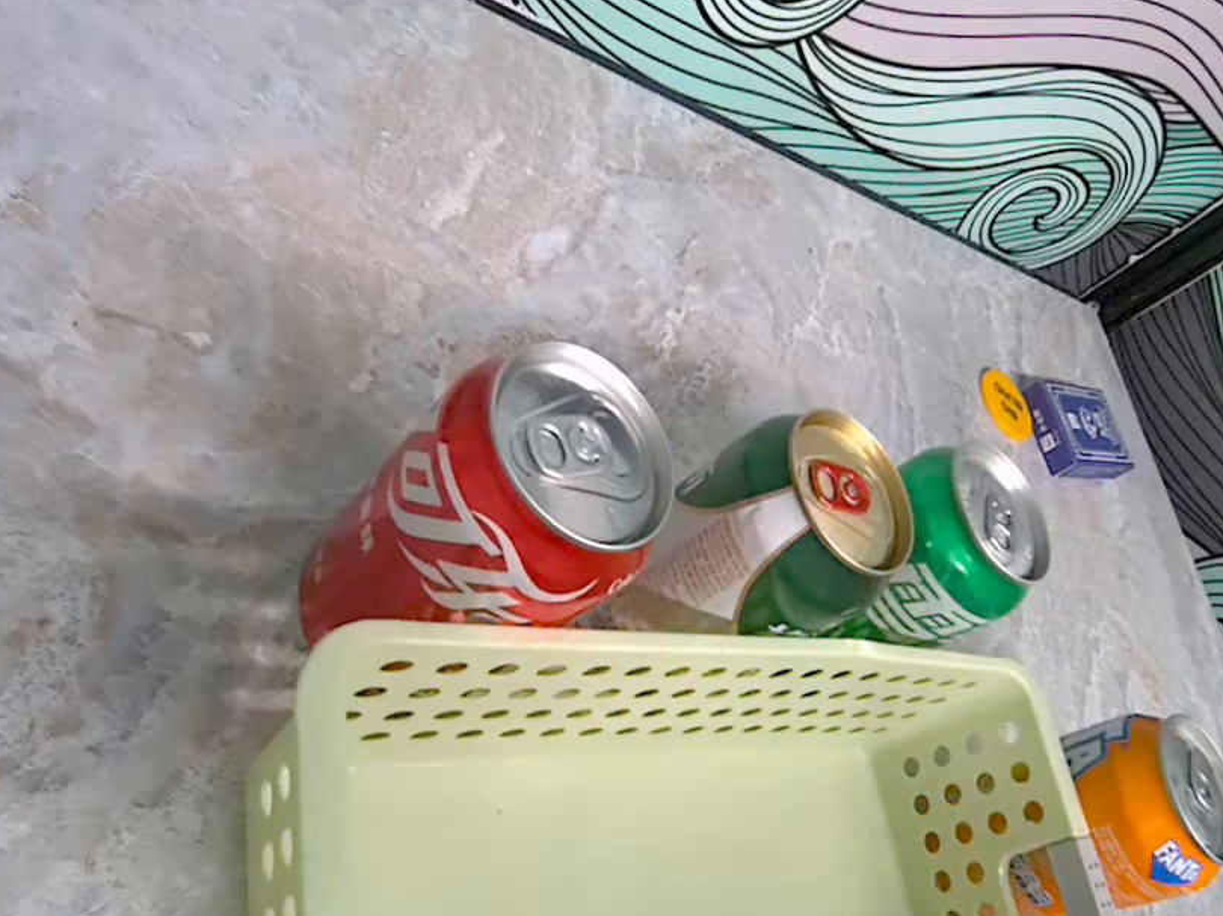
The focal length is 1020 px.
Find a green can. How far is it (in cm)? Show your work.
Position in the image: (971, 572)
Edge pixels: (934, 644), (997, 450)
Span in the image = √((997 − 934)² + (644 − 450)²) = 204 px
Physical span ≈ 7.2 cm
Depth = focal length × physical span / span in the image = 1020 × 7.2 / 204 = 36.0 cm
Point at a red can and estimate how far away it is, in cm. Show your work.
Position in the image: (518, 503)
Edge pixels: (399, 449), (585, 610)
Span in the image = √((585 − 399)² + (610 − 449)²) = 246 px
Physical span ≈ 6.0 cm
Depth = focal length × physical span / span in the image = 1020 × 6.0 / 246 = 24.9 cm
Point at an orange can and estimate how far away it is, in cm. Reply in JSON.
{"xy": [1152, 773], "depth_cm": 37.2}
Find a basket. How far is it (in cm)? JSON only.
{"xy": [628, 868], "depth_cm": 34.4}
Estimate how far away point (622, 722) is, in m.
0.335
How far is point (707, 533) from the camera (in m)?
0.318
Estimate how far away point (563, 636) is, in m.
0.263
